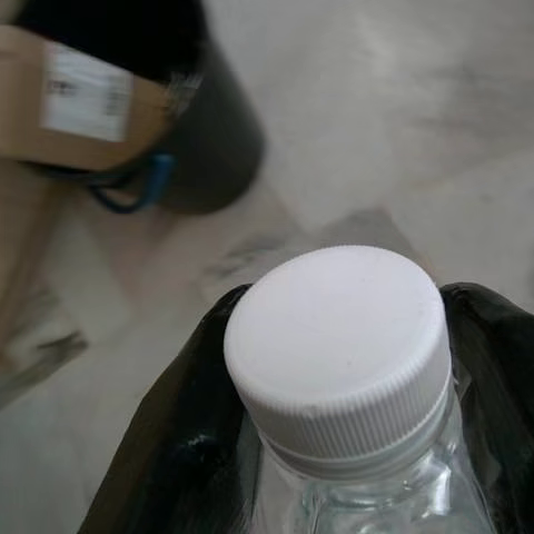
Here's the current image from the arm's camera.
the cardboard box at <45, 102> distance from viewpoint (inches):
20.5
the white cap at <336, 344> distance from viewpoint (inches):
2.5
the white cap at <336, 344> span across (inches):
1.2
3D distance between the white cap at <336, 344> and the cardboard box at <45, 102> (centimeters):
59.6
